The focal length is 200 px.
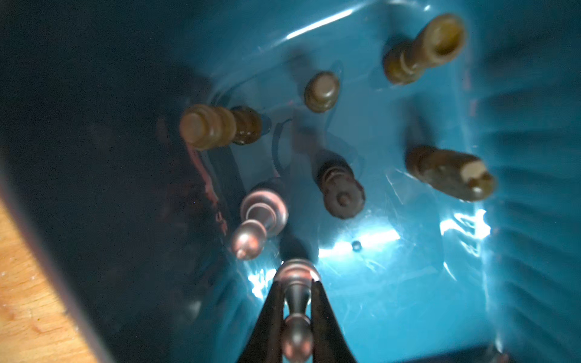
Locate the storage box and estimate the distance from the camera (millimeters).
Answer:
(408, 299), 120 millimeters

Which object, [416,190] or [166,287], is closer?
[166,287]

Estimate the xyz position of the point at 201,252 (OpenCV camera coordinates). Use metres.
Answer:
(-0.045, 0.035, 0.099)

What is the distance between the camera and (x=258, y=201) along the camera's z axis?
9.8 centimetres

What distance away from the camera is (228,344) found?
0.328 ft

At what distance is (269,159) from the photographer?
10.7 centimetres

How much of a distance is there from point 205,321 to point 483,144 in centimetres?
15.0

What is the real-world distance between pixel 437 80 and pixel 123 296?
14.3 centimetres

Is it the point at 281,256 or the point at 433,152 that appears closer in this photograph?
the point at 433,152

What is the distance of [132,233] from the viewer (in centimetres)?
6.9

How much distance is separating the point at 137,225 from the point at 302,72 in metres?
0.089

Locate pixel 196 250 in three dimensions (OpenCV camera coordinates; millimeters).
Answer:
(-46, 33, 96)

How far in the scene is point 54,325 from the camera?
145mm

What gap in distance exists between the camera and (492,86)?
0.087m

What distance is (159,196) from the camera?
3.26 inches

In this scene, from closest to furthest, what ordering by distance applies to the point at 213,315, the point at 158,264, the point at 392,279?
the point at 158,264 < the point at 213,315 < the point at 392,279

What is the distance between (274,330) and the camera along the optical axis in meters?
0.067

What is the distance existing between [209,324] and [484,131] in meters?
0.152
